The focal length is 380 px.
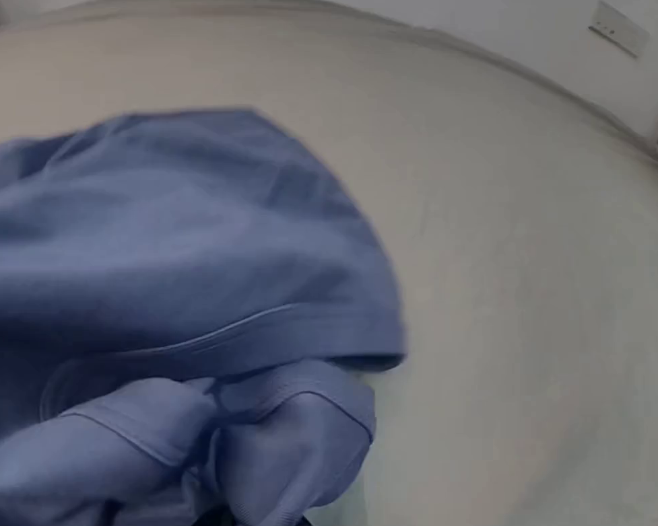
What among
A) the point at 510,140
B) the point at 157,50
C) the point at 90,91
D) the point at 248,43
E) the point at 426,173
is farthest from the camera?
the point at 248,43

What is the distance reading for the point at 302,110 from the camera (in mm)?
331

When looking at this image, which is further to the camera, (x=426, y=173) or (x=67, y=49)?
(x=67, y=49)

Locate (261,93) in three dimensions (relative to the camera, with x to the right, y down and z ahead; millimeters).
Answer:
(-57, -166, 349)

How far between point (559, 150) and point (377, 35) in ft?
1.325

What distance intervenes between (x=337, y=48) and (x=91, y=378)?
566mm

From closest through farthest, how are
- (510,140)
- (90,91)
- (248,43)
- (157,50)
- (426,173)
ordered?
1. (426,173)
2. (90,91)
3. (510,140)
4. (157,50)
5. (248,43)

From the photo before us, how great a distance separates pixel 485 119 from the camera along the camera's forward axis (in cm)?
43.3

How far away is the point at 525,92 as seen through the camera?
64.4cm

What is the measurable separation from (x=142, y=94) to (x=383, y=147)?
0.756 ft

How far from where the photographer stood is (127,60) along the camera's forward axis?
0.411 metres

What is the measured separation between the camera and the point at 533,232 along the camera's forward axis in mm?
273

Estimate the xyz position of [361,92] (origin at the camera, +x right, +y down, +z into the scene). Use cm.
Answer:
(4.0, -18.4, 39.5)

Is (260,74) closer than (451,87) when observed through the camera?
Yes

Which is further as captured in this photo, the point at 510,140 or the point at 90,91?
the point at 510,140

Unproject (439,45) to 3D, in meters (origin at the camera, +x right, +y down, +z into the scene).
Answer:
(0.251, -0.477, 0.747)

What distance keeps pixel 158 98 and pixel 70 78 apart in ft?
0.556

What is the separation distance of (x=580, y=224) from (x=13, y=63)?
2.624 feet

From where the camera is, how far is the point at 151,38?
1.636ft

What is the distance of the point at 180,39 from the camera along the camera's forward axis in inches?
19.37

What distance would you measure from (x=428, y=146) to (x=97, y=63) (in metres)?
0.413

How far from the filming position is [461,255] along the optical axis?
0.229m

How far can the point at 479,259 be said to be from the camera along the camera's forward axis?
23.1 cm
